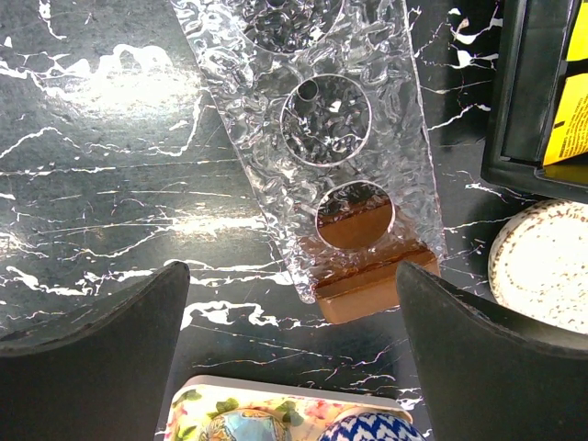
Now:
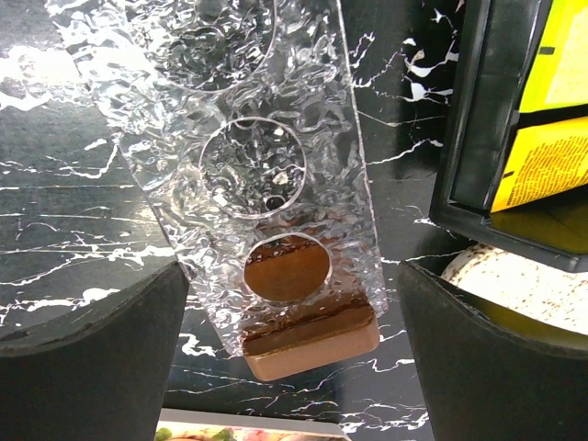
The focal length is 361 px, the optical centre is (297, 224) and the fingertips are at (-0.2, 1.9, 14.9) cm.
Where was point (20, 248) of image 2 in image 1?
[114, 222]
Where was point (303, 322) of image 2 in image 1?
[369, 268]
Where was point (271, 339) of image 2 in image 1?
[340, 284]
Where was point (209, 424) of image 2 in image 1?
[274, 393]
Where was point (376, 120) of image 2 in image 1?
[425, 89]
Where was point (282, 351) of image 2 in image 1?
[351, 293]
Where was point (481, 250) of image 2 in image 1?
[535, 210]
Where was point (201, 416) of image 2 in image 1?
[266, 387]
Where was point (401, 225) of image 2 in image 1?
[452, 191]
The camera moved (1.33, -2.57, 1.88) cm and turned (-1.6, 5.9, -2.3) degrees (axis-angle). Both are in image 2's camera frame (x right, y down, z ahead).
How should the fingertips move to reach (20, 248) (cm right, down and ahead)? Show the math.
In image 1: (114, 222)
Lens distortion: small
With the camera's turn undone = (114, 222) rotated by (1.6, -5.9, 2.3) degrees = (65, 203)
Shift in x = 65 - 20 = 45 px
Pixels from centre = 65 - 297 = -232 px
Depth = (focal length * move right - pixels from centre * move ahead) / shift = (361 * 1.33 - (-232) * 1.88) / 45 = (480.13 - (-436.16)) / 45 = 916.29 / 45 = 20.4 cm
Right of the camera: about -15.9 cm
Down from the camera: about 1.4 cm
Offset = (right, down, depth) - fingertips = (-15.9, 1.4, 20.4) - (-0.2, 1.9, 14.9) = (-15.7, -0.5, 5.5) cm
Would closing now pinch that exact spot? no
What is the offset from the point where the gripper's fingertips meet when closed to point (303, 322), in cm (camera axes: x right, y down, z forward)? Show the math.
In image 1: (369, 268)
Lens distortion: small
With the camera's turn undone = (369, 268) rotated by (1.6, -5.9, 2.3) degrees = (329, 259)
Shift in y = 259 - 322 = -63 px
Pixels from centre = 259 - 224 = 35 px
Depth = (focal length * move down - pixels from centre * move ahead) / shift = (361 * (-2.57) - 35 * 1.88) / (-63) = (-927.77 - 65.8) / (-63) = -993.57 / (-63) = 15.8 cm
Right of the camera = (x - centre x) * depth / focal length = (303 - 297) * 15.8 / 361 = 0.3 cm
Down from the camera = (y - centre y) * depth / focal length = (322 - 224) * 15.8 / 361 = 4.3 cm
Offset = (right, down, depth) - fingertips = (0.3, 4.3, 15.8) - (-0.2, 1.9, 14.9) = (0.5, 2.4, 0.9) cm
Would closing now pinch that exact spot? no
